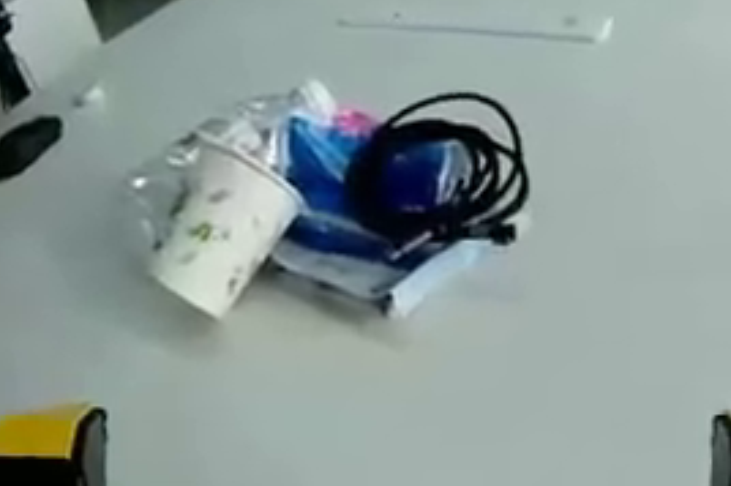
| the paper cup at (235, 208) measured width | 5.3 cm. |
